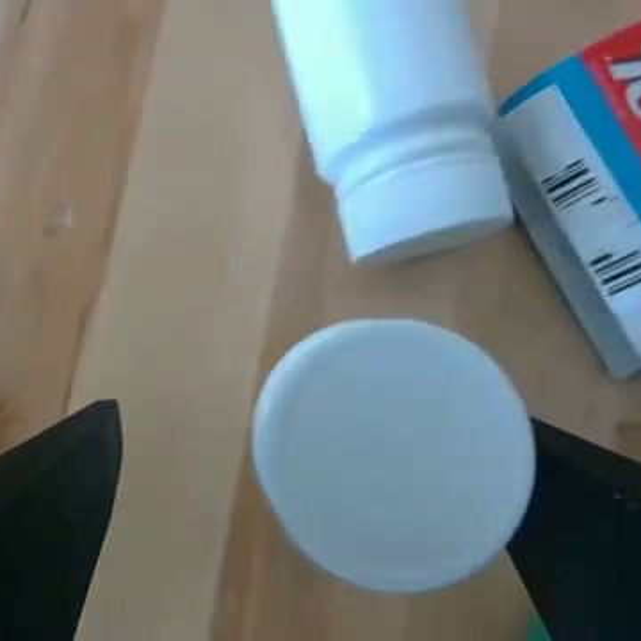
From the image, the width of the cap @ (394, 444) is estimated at 3 cm.
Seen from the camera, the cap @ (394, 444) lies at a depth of 7 cm.
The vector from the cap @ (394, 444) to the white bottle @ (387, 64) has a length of 7 cm.
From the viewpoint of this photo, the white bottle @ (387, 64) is 11 cm away.
